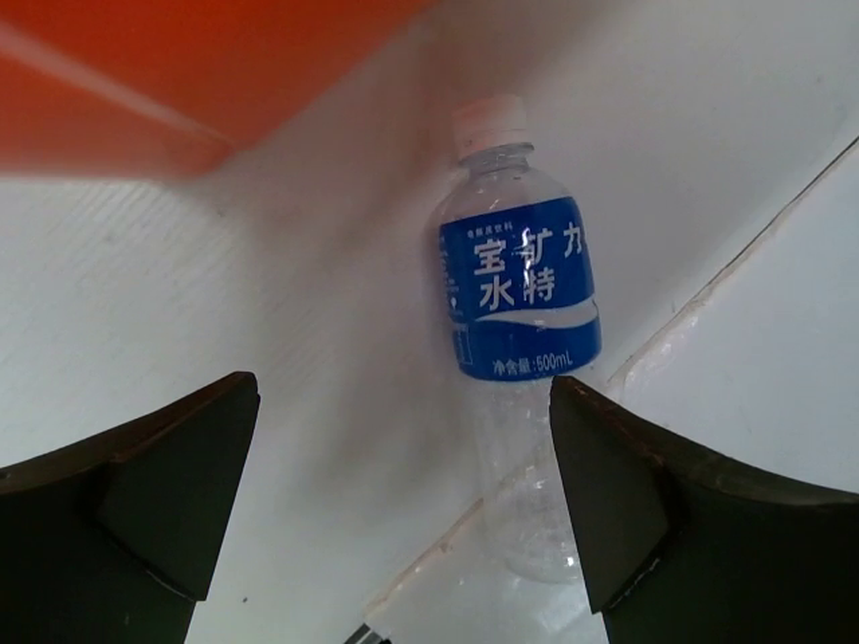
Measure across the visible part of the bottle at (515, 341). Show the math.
True span ≈ 6.0 cm
Opposite edges: (456, 351), (599, 328)
Span in pixels = √((599 - 456)² + (351 - 328)²) = 145 px
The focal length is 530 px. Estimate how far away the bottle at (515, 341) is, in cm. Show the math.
Depth = focal length × true span / span in pixels = 530 × 6.0 / 145 = 21.9 cm
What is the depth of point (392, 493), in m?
0.274
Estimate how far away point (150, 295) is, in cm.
23.2
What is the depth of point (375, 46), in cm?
22.6
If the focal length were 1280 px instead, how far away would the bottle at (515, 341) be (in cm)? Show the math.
Depth = focal length × true span / span in pixels = 1280 × 6.0 / 145 = 53.0 cm
